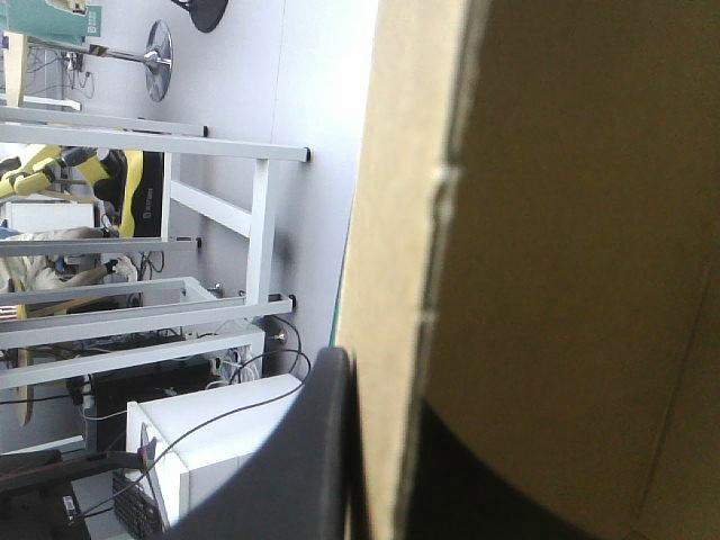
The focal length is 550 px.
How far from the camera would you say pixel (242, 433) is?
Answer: 151.0 cm.
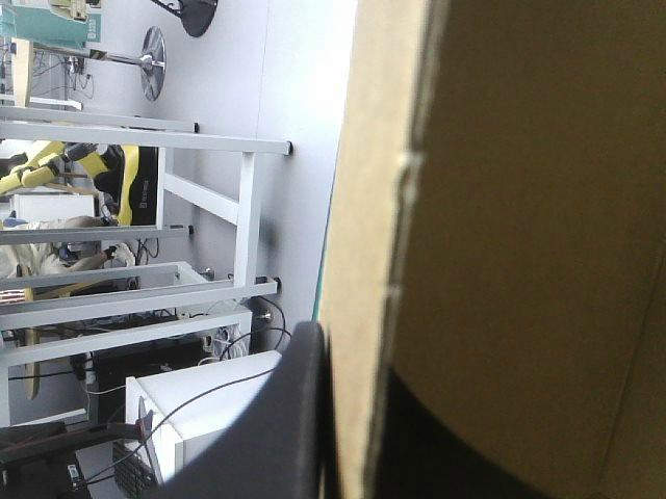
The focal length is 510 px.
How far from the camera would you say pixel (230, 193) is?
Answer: 223.3 cm.
